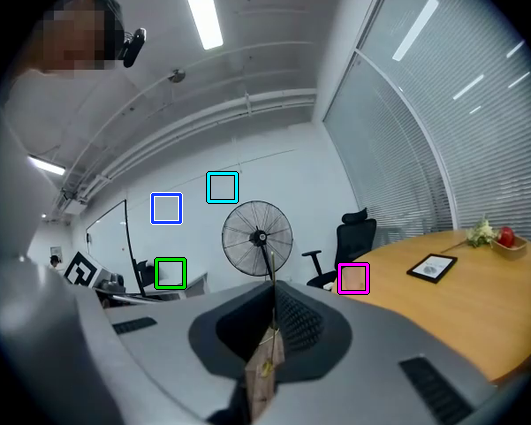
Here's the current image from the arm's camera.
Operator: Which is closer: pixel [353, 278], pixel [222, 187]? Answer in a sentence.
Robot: Of pixel [353, 278] and pixel [222, 187], the one in front from the camera's view is pixel [353, 278].
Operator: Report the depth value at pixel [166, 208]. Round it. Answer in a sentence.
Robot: The distance from the camera to pixel [166, 208] is 185 centimeters.
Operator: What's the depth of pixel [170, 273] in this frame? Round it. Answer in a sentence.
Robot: Pixel [170, 273] appears at a camera distance of 173 centimeters.
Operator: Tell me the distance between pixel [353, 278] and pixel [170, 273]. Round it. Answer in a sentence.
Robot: Measured in 3D, the distance from pixel [353, 278] to pixel [170, 273] is 232 centimeters.
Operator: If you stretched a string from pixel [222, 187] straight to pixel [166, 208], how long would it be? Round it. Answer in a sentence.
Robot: In the real scene, pixel [222, 187] and pixel [166, 208] are separated by 99 centimeters, point to point.
